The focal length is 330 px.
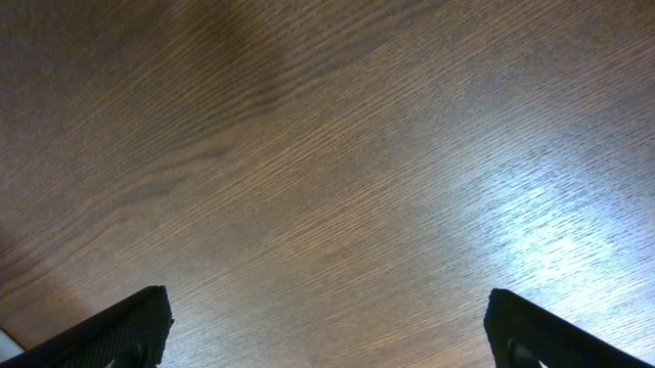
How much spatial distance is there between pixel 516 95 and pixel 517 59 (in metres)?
0.020

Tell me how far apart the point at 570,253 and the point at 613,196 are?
0.044 metres

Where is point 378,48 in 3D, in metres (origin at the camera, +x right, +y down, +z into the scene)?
(0.031, -0.078, 0.193)

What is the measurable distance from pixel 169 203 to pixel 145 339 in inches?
6.70

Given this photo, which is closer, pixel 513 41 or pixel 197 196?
pixel 513 41

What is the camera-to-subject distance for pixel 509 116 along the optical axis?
0.648ft

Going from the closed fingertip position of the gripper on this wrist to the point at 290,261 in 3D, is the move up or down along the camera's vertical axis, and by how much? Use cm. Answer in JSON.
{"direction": "down", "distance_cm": 2.3}

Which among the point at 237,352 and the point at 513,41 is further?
the point at 237,352

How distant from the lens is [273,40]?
19.7 cm

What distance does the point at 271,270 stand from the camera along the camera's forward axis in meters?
0.247

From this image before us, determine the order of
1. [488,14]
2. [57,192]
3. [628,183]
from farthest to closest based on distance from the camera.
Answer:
1. [57,192]
2. [628,183]
3. [488,14]

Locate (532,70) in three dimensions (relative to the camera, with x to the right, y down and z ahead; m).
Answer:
(0.119, -0.065, 0.189)

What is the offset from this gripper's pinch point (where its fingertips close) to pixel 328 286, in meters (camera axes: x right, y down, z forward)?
(0.003, 0.043, 0.152)

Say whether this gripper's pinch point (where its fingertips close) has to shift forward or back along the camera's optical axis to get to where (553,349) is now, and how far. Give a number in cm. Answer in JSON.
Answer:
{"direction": "back", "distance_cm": 2.8}

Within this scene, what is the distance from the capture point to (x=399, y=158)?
0.695ft

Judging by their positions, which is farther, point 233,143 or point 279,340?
point 279,340

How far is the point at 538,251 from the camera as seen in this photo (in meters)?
0.223

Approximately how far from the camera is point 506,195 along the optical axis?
0.213 m

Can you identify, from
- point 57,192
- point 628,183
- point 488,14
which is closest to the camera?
point 488,14

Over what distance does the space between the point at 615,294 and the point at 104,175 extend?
14.50 inches

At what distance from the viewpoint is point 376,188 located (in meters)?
0.219

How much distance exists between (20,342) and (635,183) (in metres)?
0.495

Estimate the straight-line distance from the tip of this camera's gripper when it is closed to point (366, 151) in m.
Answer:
0.133

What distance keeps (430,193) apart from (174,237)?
0.187m

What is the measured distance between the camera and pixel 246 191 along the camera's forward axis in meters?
0.229

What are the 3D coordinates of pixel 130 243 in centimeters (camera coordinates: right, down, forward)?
(-14.9, 4.7, 25.3)

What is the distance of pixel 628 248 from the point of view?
216 millimetres
